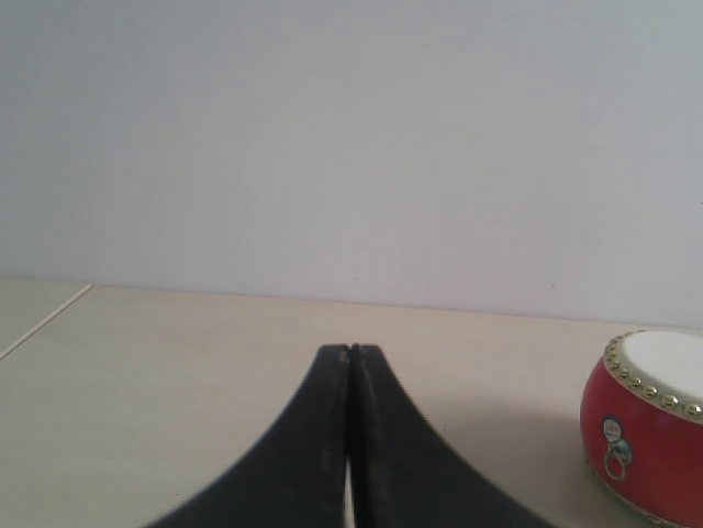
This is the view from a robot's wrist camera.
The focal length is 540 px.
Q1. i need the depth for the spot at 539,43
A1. About 51.0cm.

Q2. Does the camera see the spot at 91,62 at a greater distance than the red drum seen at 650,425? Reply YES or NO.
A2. YES

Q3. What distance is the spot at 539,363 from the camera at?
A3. It's 54.9cm away.

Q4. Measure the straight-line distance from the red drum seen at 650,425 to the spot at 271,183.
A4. ~41.3cm

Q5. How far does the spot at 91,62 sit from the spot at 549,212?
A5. Close to 50.0cm.

